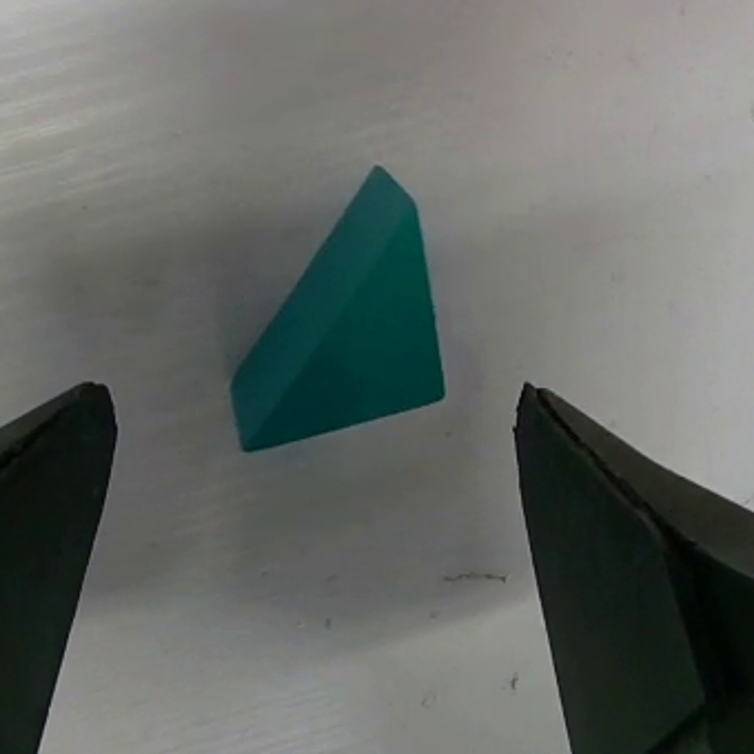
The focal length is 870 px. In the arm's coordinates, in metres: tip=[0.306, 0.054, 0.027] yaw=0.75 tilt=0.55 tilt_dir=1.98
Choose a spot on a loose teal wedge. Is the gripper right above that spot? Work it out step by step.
Loose teal wedge: at (340, 324)
Spot straight below the gripper: (311, 402)
Offset right in the image ≈ 0.005 m
Offset up in the image ≈ 0.014 m
Image right, in the arm's axes = (cos(yaw), sin(yaw)) = (cos(0.75), sin(0.75)) = (0.732, 0.682)
Image up, in the arm's axes = (-sin(yaw), cos(yaw)) = (-0.682, 0.732)
Move = offset right · image right + offset up · image up = 0.005 · (0.732, 0.682) + 0.014 · (-0.682, 0.732) = (-0.006, 0.014) m
Target = tip + move = (0.306, 0.054) + (-0.006, 0.014) = (0.300, 0.068) m
Length of the move = √((-0.006)² + 0.014²) = 0.015 m
Lined up (within 0.02 m)? 0.015 < 0.02, so yes
